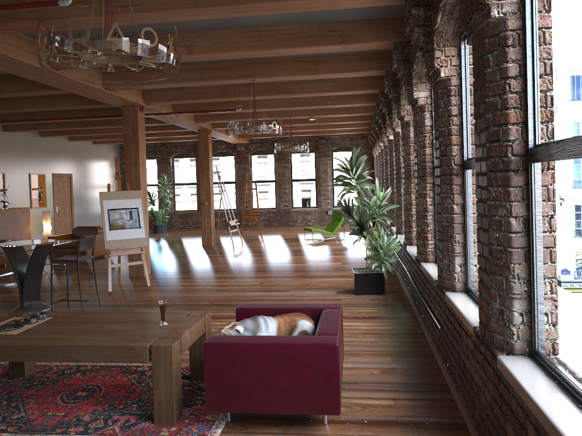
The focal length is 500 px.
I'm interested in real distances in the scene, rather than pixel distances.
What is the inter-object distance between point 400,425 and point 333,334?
73 centimetres

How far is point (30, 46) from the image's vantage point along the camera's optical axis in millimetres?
5859

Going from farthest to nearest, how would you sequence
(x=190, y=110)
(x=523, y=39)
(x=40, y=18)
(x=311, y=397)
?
(x=190, y=110) → (x=311, y=397) → (x=40, y=18) → (x=523, y=39)

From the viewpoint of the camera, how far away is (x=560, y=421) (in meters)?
1.85

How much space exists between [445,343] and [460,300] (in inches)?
22.5

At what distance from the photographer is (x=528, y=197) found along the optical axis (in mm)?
2502

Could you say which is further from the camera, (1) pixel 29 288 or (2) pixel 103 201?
(2) pixel 103 201

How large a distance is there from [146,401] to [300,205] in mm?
14525

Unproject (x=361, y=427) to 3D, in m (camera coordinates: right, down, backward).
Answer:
(0.46, 1.51, -3.26)

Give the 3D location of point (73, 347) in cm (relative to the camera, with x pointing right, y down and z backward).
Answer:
(-148, 104, -341)

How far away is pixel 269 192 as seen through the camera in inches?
719

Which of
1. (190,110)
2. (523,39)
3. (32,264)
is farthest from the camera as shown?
(190,110)

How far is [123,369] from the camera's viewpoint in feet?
14.4

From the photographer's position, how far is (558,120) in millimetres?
2203

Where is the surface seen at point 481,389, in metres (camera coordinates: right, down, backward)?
(1.11, 1.13, -2.92)

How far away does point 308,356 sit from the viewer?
3.12 metres

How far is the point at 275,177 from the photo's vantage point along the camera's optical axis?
1815 cm

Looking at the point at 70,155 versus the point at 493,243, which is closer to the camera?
the point at 493,243

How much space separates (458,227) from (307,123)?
9.33 metres

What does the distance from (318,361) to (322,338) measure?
0.16m

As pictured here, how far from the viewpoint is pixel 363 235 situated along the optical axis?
277 inches

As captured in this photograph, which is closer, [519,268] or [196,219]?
[519,268]

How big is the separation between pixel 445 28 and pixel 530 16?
4.87 feet
